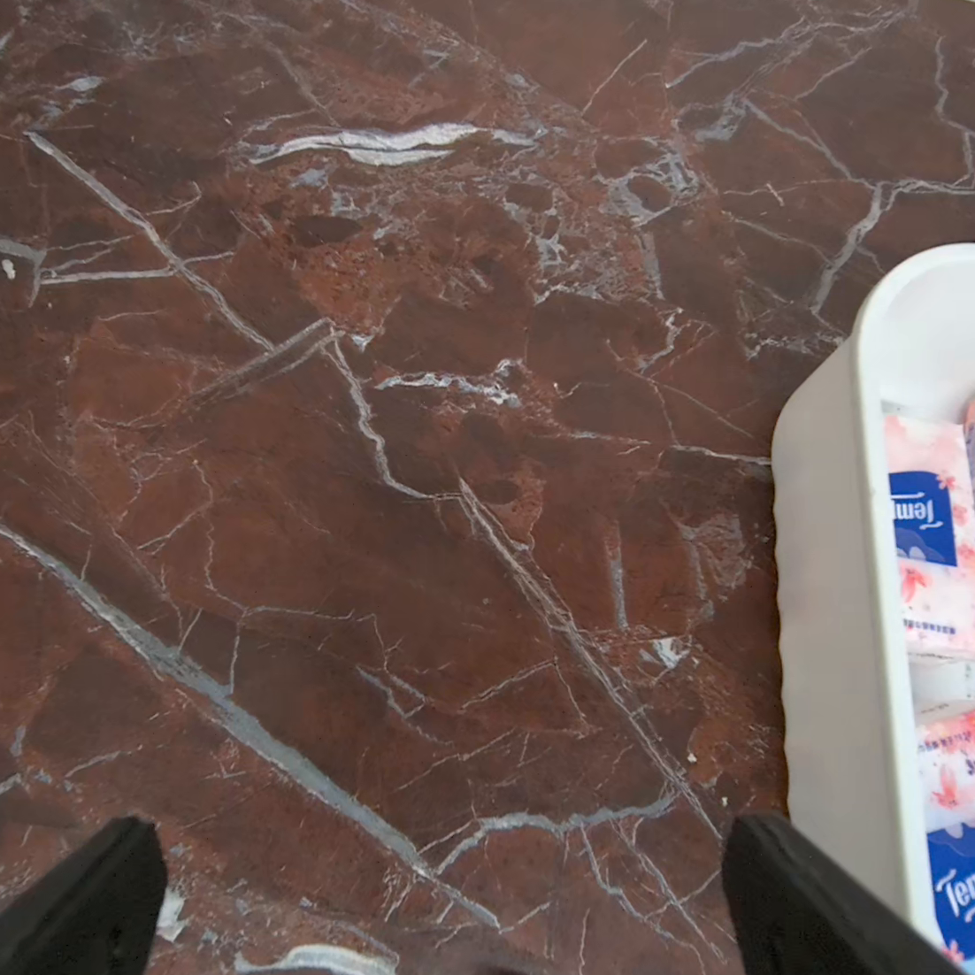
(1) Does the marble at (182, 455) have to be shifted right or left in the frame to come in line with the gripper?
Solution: right
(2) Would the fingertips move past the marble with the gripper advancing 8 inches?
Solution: yep
